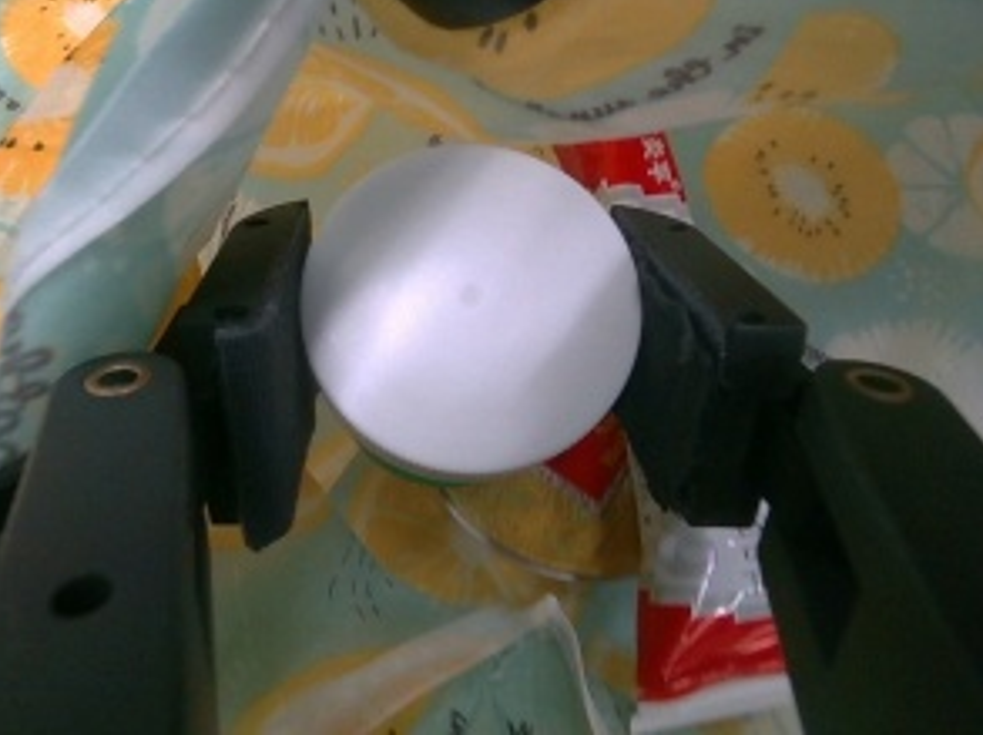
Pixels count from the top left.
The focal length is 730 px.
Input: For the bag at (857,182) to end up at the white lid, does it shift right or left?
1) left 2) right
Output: 1
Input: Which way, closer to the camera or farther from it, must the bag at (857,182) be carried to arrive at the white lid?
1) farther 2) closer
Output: 2
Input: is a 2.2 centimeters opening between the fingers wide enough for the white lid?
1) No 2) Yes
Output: 1
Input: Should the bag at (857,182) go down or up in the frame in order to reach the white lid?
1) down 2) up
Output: 1
